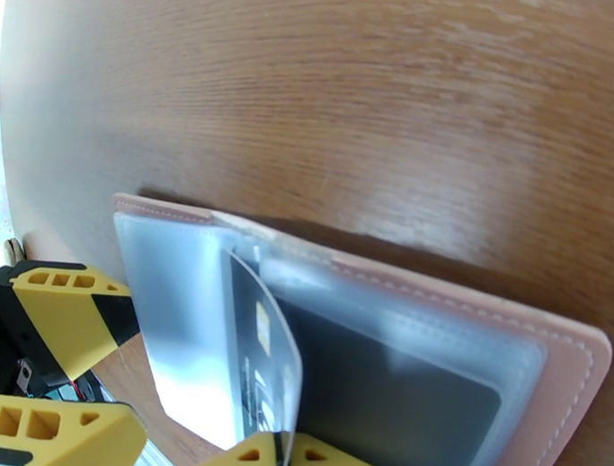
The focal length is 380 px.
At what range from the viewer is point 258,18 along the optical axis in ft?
0.247

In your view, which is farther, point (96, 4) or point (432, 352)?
point (96, 4)

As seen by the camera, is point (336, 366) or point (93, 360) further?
point (93, 360)

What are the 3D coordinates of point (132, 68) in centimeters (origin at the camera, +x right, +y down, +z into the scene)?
(-6.0, -5.8, 11.2)

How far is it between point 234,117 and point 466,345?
72 millimetres

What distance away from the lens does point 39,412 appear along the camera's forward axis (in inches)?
2.85

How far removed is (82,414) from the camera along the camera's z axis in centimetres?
7.7

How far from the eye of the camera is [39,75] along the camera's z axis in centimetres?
19.4

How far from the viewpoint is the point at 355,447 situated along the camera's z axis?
86 mm

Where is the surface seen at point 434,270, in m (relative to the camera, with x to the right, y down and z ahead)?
(0.024, 0.007, 0.067)

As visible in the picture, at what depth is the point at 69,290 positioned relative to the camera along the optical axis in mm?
127

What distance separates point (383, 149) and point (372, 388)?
0.165 ft

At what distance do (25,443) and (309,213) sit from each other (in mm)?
91

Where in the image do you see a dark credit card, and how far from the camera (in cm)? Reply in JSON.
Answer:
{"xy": [258, 360], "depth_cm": 9.8}

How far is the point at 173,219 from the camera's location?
4.40 inches

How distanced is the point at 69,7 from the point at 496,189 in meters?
0.213

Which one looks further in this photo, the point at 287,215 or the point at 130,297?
the point at 130,297

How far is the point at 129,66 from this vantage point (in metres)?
0.113
